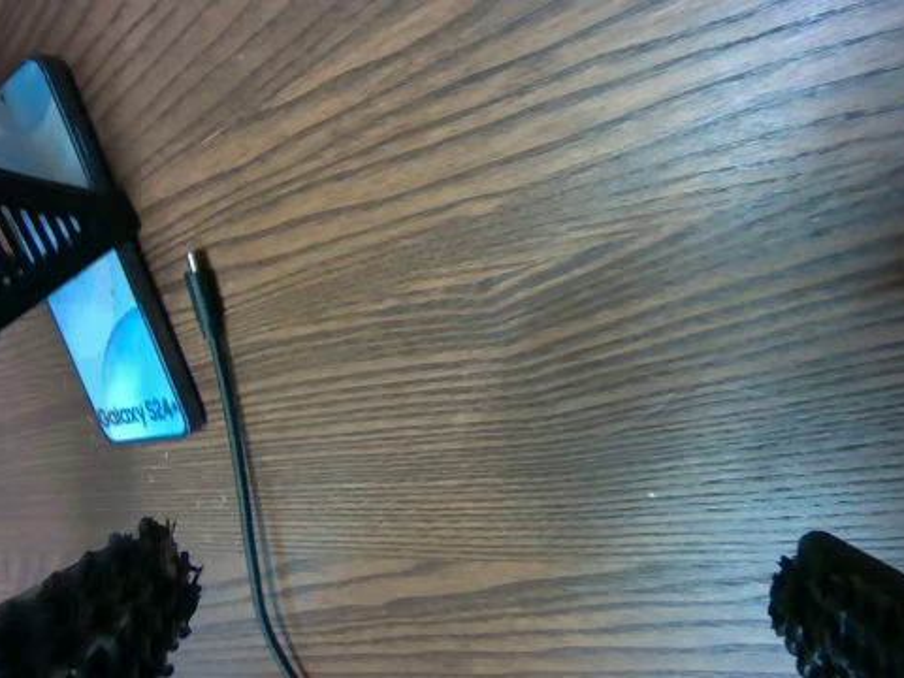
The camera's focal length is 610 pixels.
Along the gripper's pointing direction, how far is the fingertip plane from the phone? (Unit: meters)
0.179m
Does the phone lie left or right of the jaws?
left
